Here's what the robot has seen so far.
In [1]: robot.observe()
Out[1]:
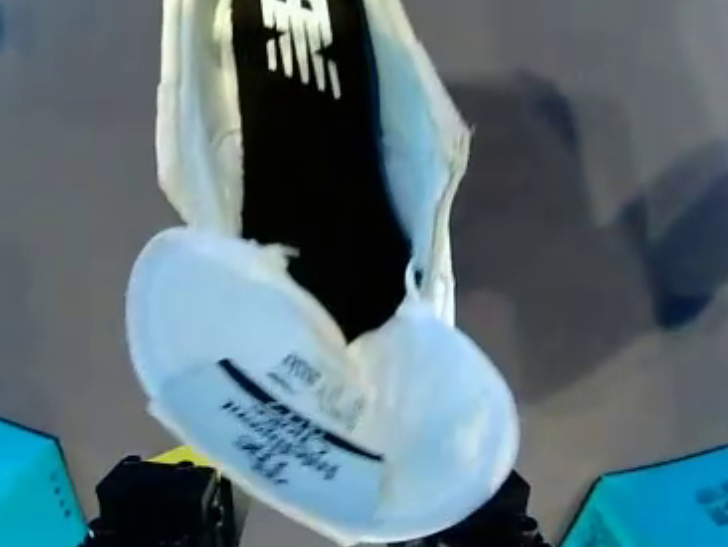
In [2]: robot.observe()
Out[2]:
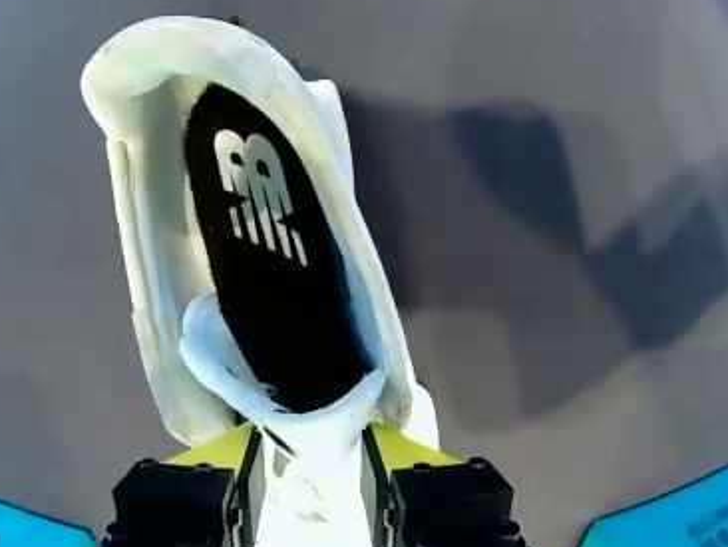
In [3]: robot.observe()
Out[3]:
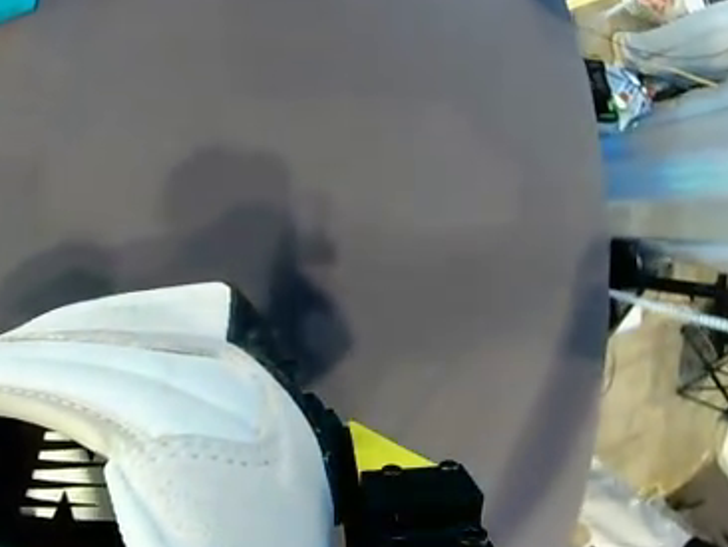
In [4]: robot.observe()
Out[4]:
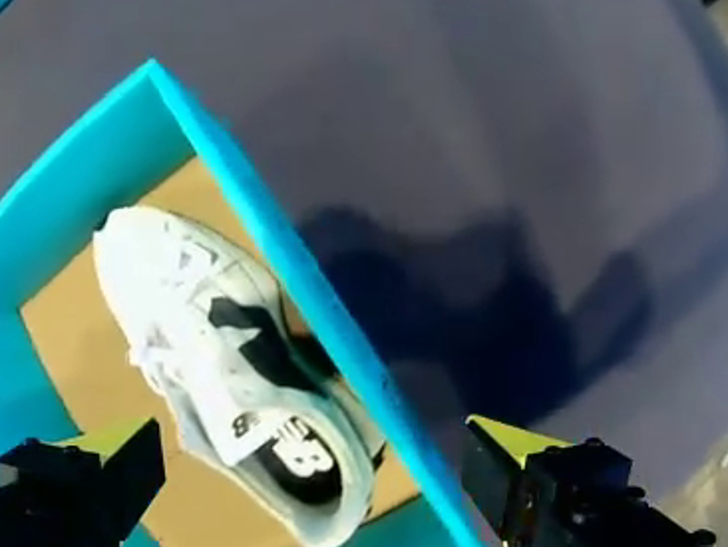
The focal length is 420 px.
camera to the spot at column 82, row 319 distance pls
Around 0.327 m

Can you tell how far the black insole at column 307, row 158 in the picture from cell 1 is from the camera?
Around 0.166 m

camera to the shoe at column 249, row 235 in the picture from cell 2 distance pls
Around 0.167 m

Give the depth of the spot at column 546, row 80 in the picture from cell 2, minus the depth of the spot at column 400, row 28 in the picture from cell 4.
-0.141 m

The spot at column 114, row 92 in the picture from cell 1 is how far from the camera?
Around 0.184 m

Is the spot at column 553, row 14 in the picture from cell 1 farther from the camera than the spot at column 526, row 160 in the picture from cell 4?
No

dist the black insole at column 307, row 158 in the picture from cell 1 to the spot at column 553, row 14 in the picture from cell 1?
Around 0.167 m

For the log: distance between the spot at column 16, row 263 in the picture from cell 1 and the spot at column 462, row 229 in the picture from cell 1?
Around 0.271 m

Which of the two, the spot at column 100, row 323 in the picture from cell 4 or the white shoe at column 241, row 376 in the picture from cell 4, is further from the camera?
The spot at column 100, row 323 in the picture from cell 4

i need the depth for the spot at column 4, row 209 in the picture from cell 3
Around 0.295 m

